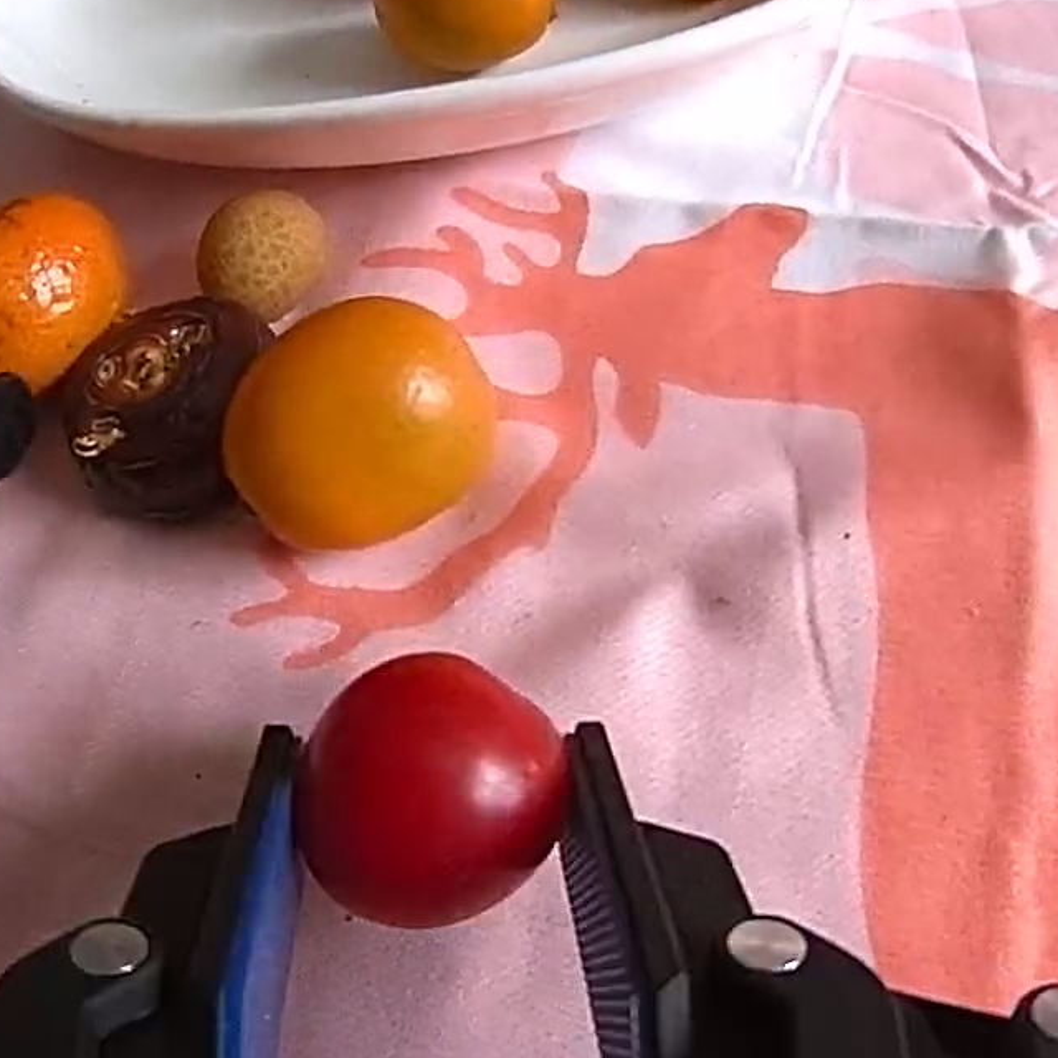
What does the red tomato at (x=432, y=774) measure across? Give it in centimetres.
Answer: 2.8
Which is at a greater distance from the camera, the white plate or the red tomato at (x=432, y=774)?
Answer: white plate
